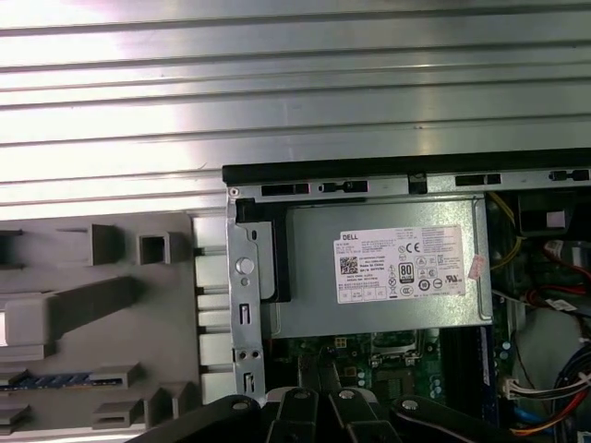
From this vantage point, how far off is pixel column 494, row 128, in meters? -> It's 0.383 meters away.
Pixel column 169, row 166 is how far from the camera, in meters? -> I'd estimate 0.378 meters.
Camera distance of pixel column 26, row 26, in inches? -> The camera is 15.0 inches from pixel column 26, row 26.
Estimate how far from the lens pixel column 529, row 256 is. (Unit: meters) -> Somewhere near 0.357 meters.
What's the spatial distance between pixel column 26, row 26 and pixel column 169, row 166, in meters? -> That's roughly 0.212 meters.
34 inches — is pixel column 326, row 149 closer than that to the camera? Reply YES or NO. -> YES
